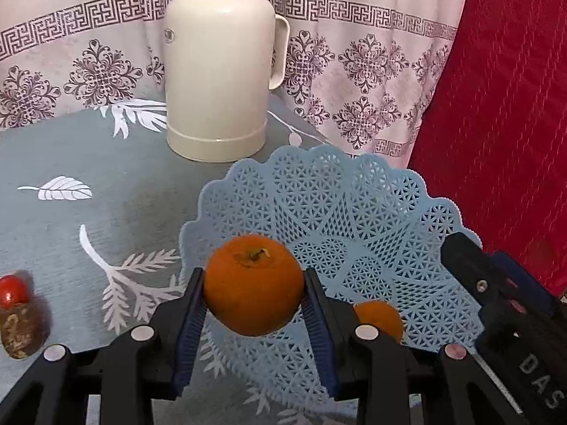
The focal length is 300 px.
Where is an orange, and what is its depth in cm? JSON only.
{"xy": [254, 284], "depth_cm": 10.0}
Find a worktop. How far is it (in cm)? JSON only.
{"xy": [59, 234], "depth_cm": 23.4}
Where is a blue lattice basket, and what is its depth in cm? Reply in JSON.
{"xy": [353, 223], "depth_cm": 25.7}
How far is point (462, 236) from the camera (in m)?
0.12
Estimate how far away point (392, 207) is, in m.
0.25
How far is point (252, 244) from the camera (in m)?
0.11
